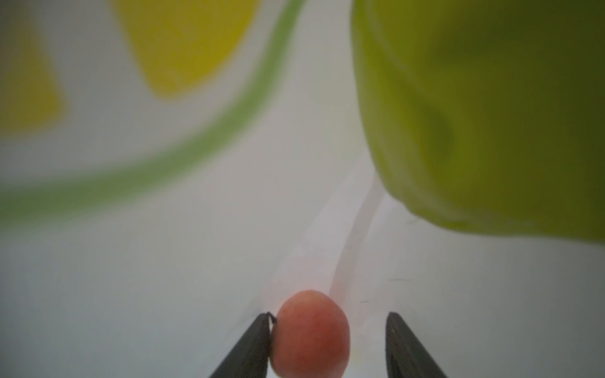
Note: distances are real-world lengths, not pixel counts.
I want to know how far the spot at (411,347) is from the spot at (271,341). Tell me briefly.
Around 0.052 m, point to point.
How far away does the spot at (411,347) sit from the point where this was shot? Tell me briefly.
It's roughly 0.069 m from the lens.
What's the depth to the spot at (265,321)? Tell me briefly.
About 0.085 m from the camera.
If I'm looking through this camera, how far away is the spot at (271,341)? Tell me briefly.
About 0.085 m from the camera.
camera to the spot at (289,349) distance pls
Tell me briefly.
The spot at (289,349) sits about 0.082 m away.
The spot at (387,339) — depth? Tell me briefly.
Roughly 0.084 m.
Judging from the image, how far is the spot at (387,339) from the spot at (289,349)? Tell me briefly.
Approximately 0.039 m.
